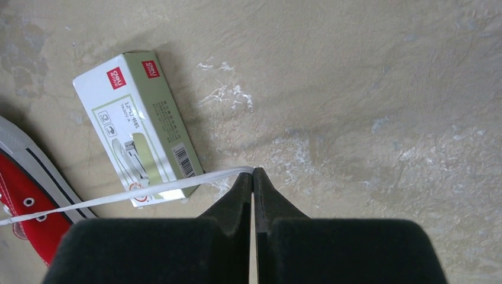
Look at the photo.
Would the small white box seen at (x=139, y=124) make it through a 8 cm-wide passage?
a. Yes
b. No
a
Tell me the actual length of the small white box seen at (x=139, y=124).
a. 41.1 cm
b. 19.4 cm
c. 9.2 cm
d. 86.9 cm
c
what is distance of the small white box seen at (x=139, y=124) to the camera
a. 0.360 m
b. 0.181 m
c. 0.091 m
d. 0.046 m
b
